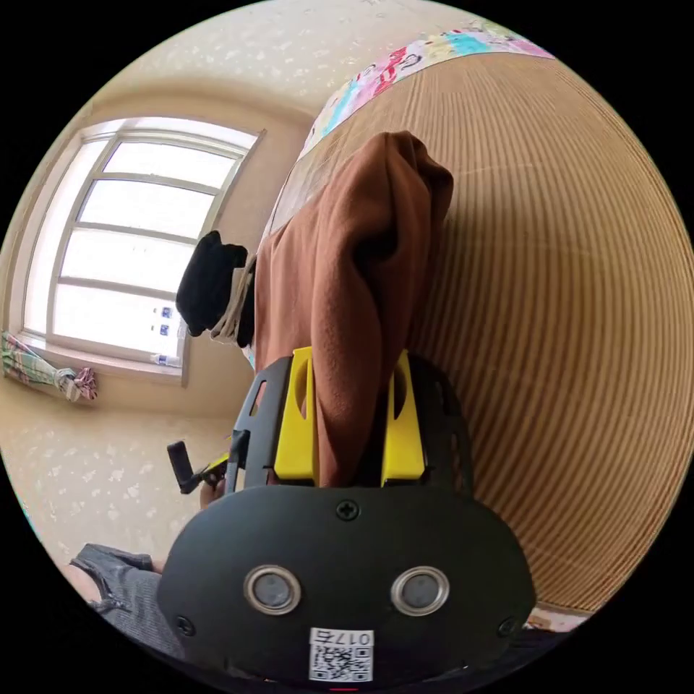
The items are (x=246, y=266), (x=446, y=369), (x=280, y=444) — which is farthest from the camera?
(x=246, y=266)

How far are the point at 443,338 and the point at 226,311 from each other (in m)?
0.608

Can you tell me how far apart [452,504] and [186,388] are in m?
1.599

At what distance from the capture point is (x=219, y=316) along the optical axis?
54.3cm

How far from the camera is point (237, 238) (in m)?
1.052

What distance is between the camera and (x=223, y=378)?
1.265 meters

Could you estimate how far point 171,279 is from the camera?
983mm

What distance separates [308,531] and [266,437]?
0.038 m

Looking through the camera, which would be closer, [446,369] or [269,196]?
[446,369]

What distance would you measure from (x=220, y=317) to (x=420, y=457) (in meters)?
0.653

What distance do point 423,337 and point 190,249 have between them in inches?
61.38

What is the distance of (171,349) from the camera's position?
106.0 cm

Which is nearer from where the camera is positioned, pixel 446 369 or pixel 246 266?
pixel 446 369

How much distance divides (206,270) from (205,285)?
1.75 inches

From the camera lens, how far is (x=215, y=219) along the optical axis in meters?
0.948

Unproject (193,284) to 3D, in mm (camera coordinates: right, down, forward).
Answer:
(-453, -208, 471)

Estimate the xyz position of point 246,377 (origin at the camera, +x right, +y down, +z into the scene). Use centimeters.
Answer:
(-72.5, 15.5, 134.7)

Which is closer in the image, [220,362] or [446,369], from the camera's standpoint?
[446,369]

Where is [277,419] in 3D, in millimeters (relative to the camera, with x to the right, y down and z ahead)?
(-28, 25, 74)

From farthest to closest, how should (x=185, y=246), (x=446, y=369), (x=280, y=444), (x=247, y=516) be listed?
(x=185, y=246) > (x=446, y=369) > (x=280, y=444) > (x=247, y=516)

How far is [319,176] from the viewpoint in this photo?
39.1 centimetres

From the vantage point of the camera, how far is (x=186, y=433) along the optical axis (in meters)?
1.043

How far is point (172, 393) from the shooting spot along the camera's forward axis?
1088 millimetres
